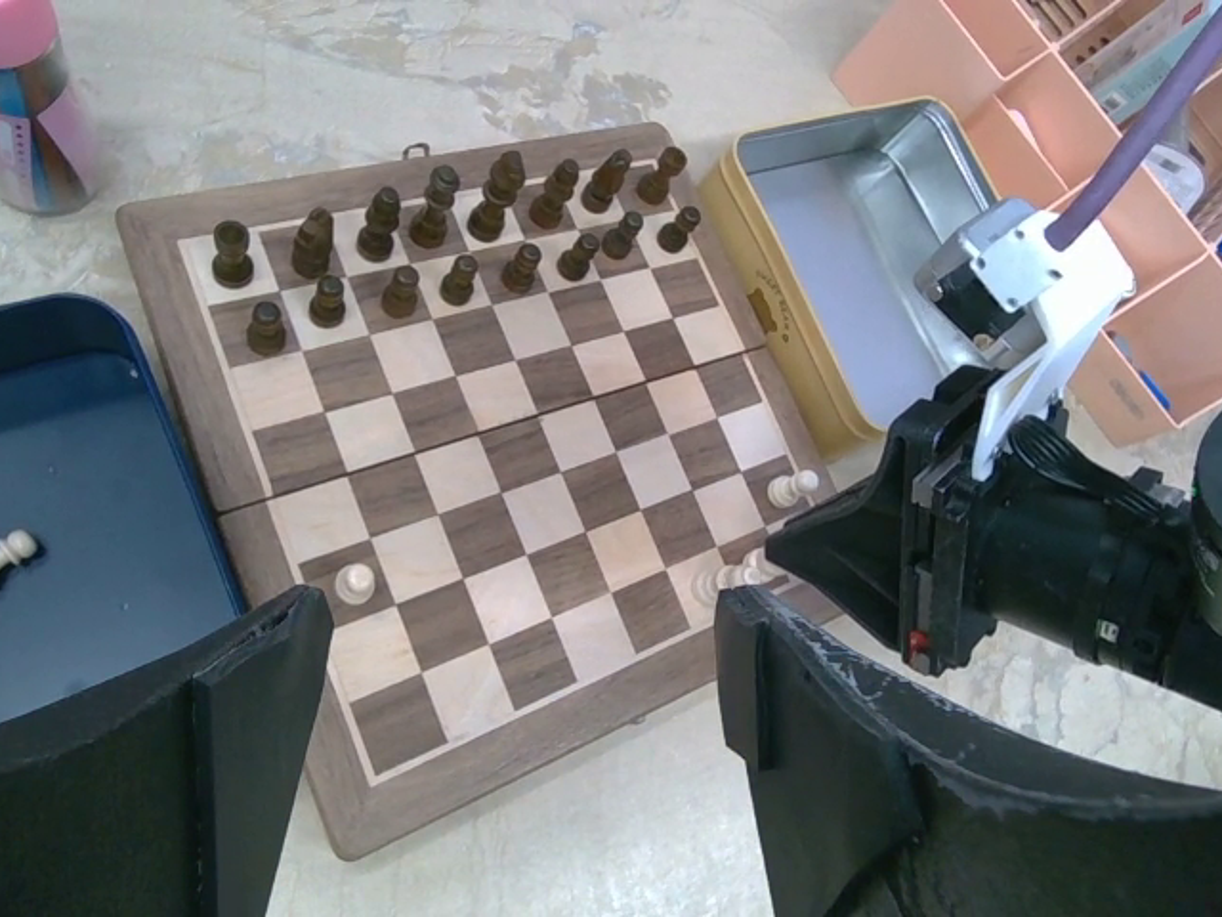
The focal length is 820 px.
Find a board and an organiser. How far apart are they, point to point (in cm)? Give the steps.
Board: pixel (514, 447), depth ~ 37.6 cm
Organiser: pixel (1196, 342), depth ~ 53.1 cm
Difference in the image plane ~ 43.9 cm
Depth difference = 53.1 - 37.6 = 15.5 cm
Distance = sqrt(difference in the image plane**2 + depth difference**2) = sqrt(43.9**2 + 15.5**2) = 46.6 cm
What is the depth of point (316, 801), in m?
0.309
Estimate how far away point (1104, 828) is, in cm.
4.7
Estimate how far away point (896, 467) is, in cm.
28.1
